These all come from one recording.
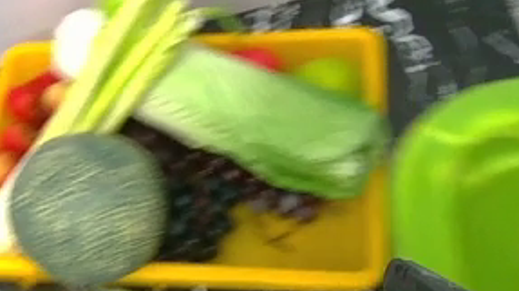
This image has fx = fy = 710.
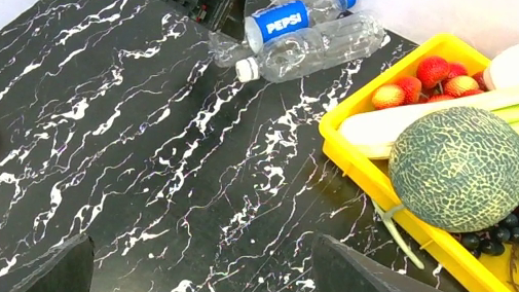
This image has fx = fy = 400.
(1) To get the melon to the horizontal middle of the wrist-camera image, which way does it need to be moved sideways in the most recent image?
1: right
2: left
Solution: 2
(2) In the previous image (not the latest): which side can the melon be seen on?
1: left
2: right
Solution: 1
